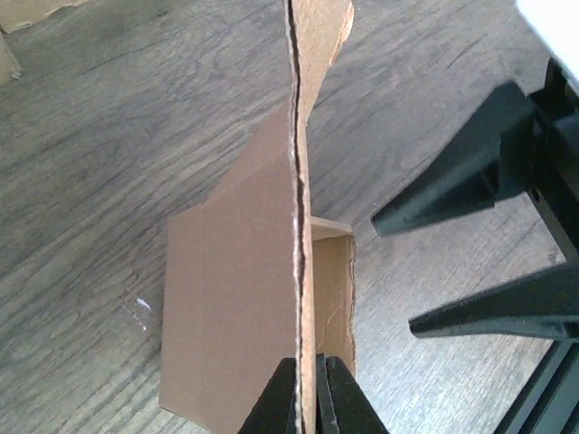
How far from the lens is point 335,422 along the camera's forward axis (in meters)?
0.06

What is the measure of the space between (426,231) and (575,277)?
0.784ft

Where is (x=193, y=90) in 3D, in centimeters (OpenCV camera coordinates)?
(-8.3, -11.0, 36.3)

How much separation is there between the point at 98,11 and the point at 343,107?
0.762 ft

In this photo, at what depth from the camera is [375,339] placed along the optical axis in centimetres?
31.8

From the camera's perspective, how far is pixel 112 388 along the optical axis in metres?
0.28

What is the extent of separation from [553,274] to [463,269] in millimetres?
239

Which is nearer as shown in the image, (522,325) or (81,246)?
(522,325)

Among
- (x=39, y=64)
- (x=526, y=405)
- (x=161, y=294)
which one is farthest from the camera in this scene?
(x=39, y=64)

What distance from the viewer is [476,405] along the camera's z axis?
31.5cm

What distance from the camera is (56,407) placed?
0.27 metres

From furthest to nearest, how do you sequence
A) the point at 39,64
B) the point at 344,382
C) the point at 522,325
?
the point at 39,64
the point at 522,325
the point at 344,382

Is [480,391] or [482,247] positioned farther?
[482,247]

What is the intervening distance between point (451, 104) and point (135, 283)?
0.34 metres

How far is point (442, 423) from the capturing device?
12.04 inches

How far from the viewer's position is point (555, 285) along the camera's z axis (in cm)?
12.5

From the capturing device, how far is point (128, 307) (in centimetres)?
29.4

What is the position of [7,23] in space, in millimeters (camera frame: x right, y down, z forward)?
(-226, -155, 342)

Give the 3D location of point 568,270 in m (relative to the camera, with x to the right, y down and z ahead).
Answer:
(0.088, 0.017, 0.124)

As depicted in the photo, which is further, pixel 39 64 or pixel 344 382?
pixel 39 64

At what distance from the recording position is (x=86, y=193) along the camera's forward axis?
316 millimetres

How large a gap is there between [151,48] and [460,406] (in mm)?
400

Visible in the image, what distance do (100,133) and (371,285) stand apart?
9.86 inches
